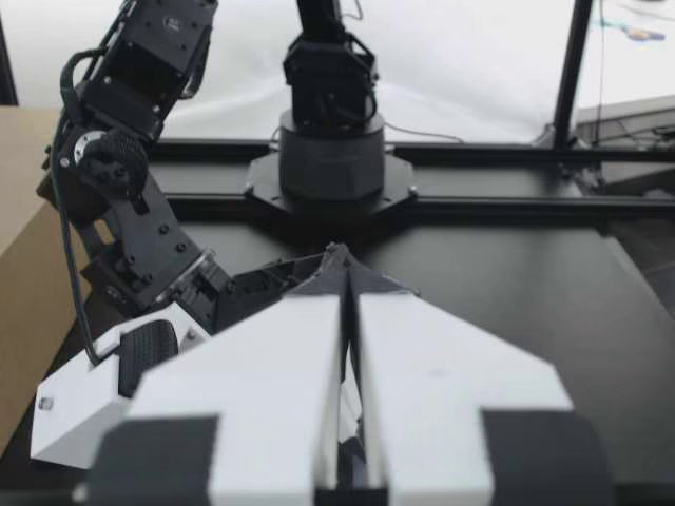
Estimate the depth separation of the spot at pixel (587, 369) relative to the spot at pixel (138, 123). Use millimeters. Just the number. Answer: 203
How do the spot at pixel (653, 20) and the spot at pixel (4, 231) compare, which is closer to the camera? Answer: spot at pixel (4, 231)
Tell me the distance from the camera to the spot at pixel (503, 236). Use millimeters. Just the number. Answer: 742
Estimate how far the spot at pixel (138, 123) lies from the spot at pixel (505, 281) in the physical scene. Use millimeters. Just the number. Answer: 417
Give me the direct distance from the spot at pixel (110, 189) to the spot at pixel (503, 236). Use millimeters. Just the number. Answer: 499
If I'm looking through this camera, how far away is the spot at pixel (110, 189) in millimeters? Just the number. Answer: 331
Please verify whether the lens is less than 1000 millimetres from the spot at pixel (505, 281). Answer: Yes.
